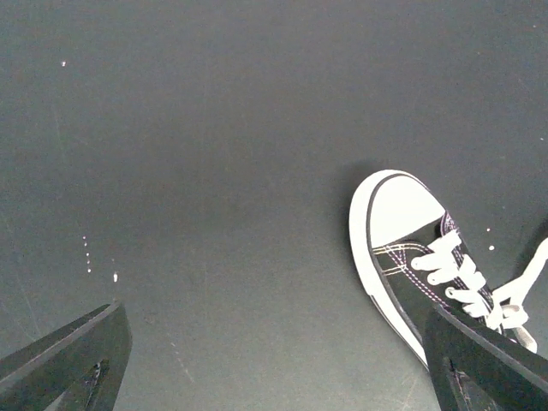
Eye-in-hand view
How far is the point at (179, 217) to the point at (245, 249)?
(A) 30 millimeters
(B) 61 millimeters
(B)
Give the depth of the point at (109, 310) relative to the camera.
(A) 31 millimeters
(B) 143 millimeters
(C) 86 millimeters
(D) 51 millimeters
(C)
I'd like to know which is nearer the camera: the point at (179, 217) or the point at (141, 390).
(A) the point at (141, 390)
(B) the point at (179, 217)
(A)
